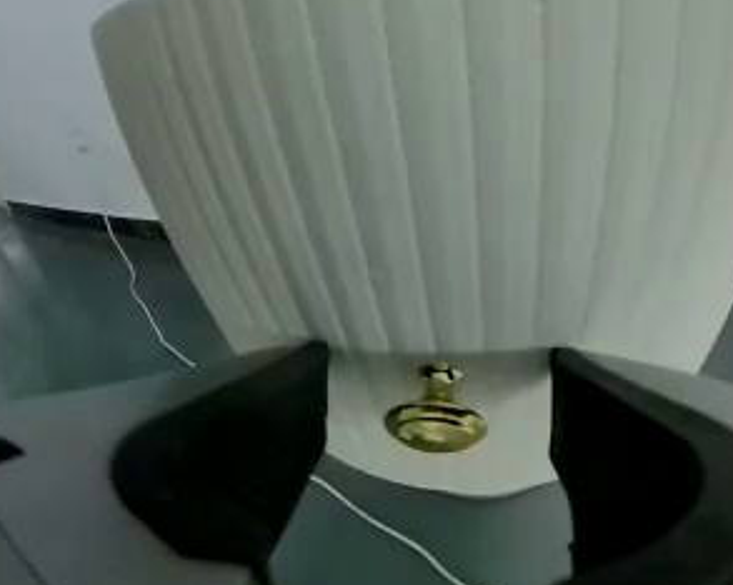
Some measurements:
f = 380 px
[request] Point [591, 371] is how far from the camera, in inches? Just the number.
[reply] 2.9
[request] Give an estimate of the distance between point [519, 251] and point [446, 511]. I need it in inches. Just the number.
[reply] 26.2
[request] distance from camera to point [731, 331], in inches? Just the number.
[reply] 24.8
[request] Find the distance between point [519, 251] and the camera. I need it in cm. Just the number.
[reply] 7.1
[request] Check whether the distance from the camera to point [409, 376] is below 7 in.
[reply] Yes.
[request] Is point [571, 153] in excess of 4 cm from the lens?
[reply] Yes.
